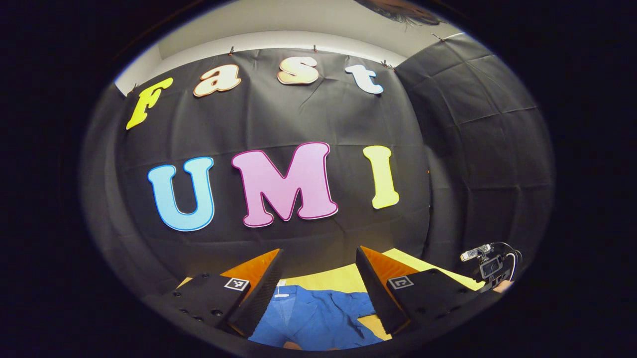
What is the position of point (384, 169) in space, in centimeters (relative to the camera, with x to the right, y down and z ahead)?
(32.7, -7.2, 72.7)

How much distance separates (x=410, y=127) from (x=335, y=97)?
19.72 inches

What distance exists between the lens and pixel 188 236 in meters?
0.481

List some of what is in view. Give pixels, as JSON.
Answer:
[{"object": "garment", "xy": [319, 318]}]

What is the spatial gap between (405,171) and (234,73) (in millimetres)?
1072

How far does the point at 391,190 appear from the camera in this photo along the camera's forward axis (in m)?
0.735

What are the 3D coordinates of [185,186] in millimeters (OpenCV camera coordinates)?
(-536, 16, 481)

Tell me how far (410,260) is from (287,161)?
2.489 ft

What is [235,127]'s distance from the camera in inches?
21.66

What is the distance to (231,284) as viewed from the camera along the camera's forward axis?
63mm

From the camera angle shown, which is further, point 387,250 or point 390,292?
point 387,250

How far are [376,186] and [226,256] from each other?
0.768 metres

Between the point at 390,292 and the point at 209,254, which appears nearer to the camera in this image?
the point at 390,292

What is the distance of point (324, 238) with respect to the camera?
0.642 m

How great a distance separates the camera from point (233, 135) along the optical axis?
54.8 centimetres

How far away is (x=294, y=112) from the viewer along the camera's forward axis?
61.8 centimetres

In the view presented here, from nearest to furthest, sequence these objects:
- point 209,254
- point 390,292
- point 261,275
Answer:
point 390,292 < point 261,275 < point 209,254

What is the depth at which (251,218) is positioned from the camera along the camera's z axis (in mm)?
566
